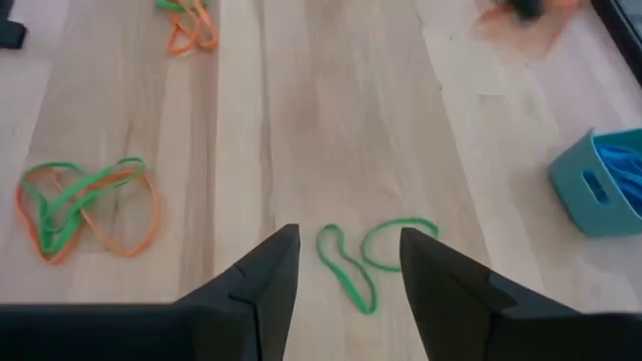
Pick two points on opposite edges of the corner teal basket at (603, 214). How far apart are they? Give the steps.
Actual span ≈ 10.0 cm
Opposite edges: (595, 135), (595, 236)
Span in the image = 236 − 135 = 101 px
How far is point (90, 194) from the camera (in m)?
0.239
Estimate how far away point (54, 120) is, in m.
0.263
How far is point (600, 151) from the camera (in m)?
0.316
